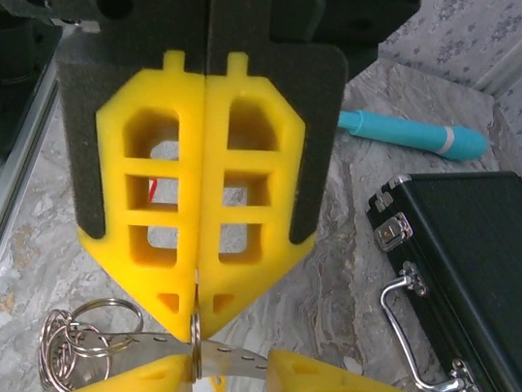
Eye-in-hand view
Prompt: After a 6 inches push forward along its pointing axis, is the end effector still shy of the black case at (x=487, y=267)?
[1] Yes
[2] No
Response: [1] Yes

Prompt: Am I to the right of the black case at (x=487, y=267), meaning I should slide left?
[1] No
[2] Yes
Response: [1] No

